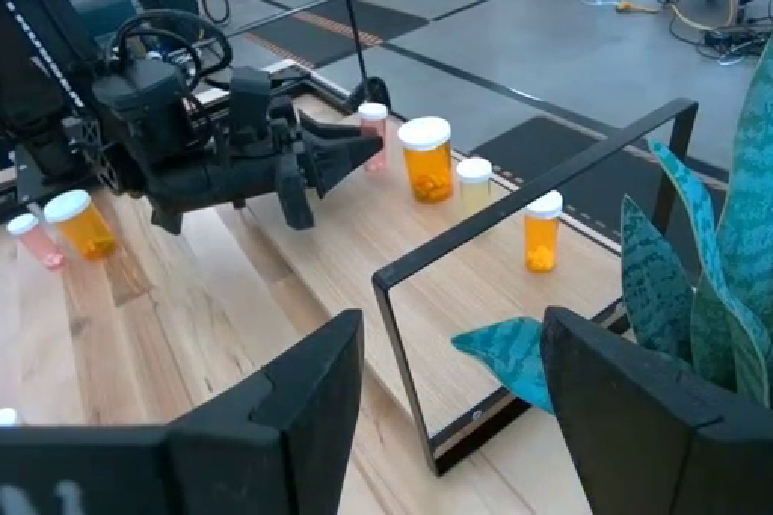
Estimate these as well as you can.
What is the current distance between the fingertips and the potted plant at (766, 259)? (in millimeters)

162 mm.

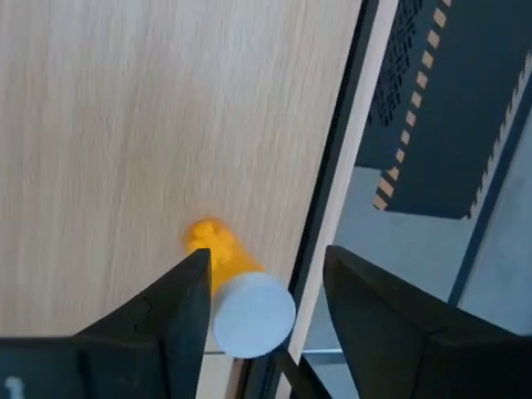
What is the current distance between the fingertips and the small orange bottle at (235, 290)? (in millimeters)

14 mm.

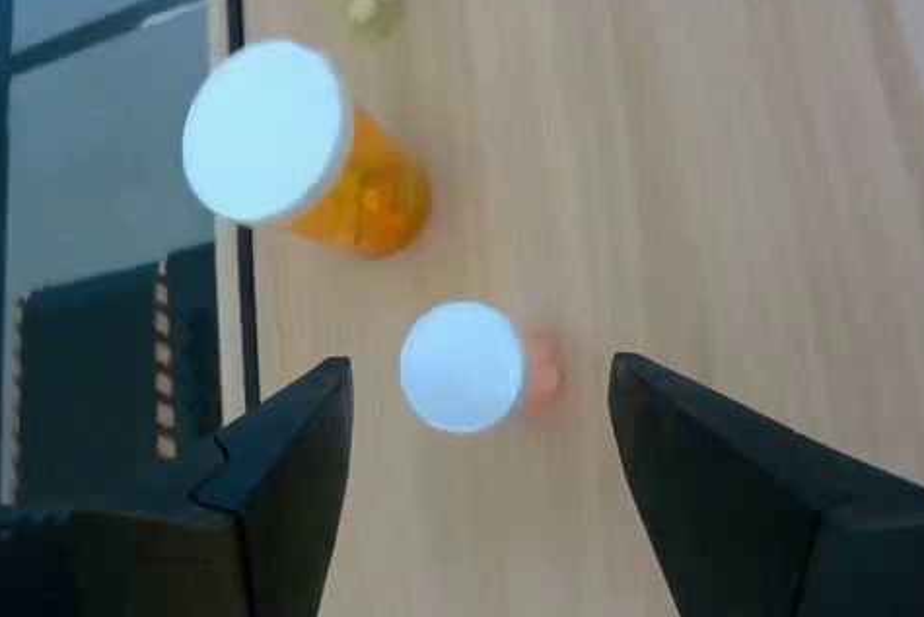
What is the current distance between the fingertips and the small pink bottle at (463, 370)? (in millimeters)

18 mm.

